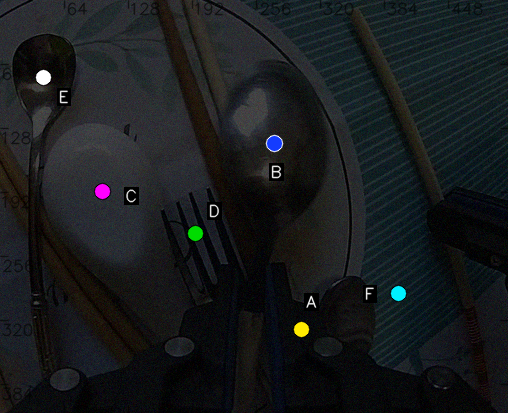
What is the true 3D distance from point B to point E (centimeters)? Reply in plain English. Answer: Estimated: 9 centimetres.
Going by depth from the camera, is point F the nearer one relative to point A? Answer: nope
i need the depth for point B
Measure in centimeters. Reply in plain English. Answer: I'd say 12 centimetres.
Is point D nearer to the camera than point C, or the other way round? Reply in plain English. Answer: Point C is the nearer one.
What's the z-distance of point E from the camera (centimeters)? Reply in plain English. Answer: Roughly 11 centimetres.
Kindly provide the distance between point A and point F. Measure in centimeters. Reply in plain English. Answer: I get 8 centimetres.
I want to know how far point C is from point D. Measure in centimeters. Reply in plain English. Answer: Close to 4 centimetres.
